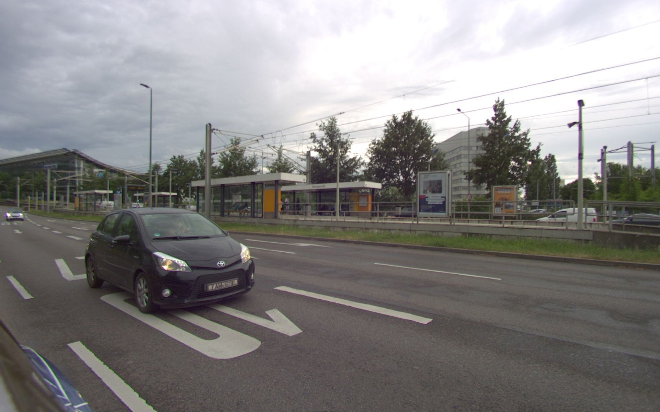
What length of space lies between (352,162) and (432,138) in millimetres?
12707

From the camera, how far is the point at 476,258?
31.5 ft

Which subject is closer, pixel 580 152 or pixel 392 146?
pixel 580 152

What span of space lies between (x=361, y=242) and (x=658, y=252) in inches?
330

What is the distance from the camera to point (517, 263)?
874cm

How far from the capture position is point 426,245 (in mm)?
11655

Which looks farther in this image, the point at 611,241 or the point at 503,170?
the point at 503,170

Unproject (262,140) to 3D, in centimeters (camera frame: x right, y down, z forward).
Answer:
(-499, -501, 2749)

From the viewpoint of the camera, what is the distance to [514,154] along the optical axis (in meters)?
35.8

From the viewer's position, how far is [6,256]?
11.2m

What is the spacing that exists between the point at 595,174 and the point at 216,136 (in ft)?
169

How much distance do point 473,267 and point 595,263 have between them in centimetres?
322

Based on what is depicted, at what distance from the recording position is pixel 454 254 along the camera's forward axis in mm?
10597

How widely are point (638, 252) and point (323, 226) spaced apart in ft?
39.8

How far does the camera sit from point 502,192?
2174 cm

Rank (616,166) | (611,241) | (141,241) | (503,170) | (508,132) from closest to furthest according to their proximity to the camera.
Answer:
1. (141,241)
2. (611,241)
3. (508,132)
4. (503,170)
5. (616,166)

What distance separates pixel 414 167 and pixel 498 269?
32838 mm

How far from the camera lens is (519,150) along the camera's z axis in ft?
106

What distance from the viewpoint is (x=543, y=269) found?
7882mm

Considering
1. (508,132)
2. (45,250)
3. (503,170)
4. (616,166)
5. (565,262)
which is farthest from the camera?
(616,166)

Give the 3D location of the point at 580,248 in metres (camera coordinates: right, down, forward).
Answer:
(7.33, 1.21, 9.84)

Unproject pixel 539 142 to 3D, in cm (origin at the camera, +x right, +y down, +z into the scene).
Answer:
(1994, -563, 3192)

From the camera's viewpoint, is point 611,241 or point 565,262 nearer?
point 565,262
